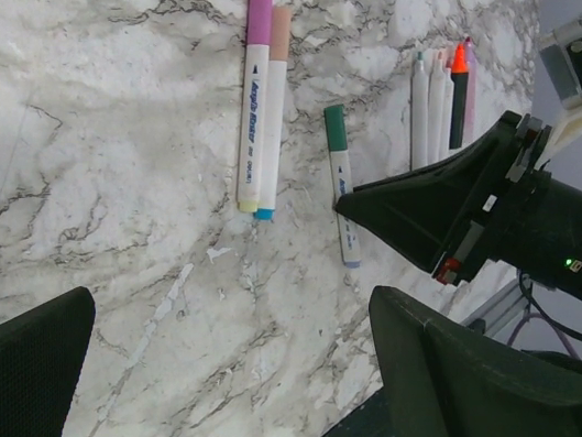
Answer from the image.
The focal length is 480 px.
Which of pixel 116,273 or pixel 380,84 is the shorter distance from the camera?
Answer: pixel 116,273
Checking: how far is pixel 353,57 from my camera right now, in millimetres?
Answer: 353mm
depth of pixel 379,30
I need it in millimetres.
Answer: 375mm
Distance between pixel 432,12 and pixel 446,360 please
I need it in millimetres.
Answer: 416mm
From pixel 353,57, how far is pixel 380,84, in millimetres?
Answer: 43mm
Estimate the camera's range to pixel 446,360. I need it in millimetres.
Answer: 95mm
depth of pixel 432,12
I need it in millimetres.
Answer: 441mm
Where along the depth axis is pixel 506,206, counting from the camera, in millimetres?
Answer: 268mm
